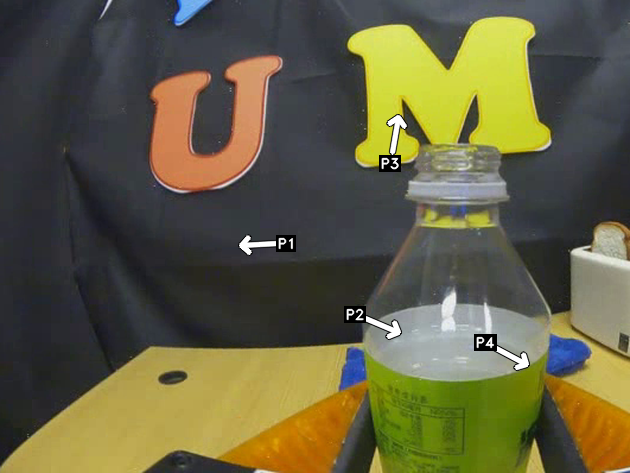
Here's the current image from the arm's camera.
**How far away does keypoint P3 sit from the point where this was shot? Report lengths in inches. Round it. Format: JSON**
{"estimate_in": 22}

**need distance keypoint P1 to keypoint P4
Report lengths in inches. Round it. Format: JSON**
{"estimate_in": 23}

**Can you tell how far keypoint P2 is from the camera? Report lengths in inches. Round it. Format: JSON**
{"estimate_in": 4}

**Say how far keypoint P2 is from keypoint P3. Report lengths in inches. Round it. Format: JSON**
{"estimate_in": 21}

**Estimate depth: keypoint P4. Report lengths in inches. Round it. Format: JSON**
{"estimate_in": 3}

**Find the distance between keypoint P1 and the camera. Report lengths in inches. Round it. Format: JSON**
{"estimate_in": 25}

